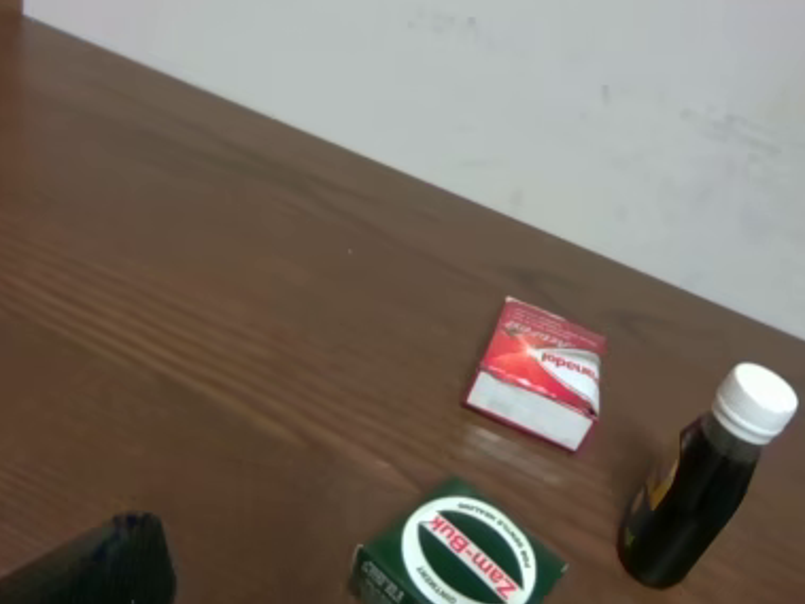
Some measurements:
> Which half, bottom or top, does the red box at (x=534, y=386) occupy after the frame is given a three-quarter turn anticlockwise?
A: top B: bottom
B
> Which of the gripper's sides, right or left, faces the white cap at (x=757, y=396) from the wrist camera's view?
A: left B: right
B
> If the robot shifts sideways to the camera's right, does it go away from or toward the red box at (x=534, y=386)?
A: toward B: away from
A
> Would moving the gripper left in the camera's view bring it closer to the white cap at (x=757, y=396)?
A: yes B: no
B
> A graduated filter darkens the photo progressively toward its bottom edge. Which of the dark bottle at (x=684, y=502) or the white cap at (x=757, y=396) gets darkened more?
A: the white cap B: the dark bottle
B
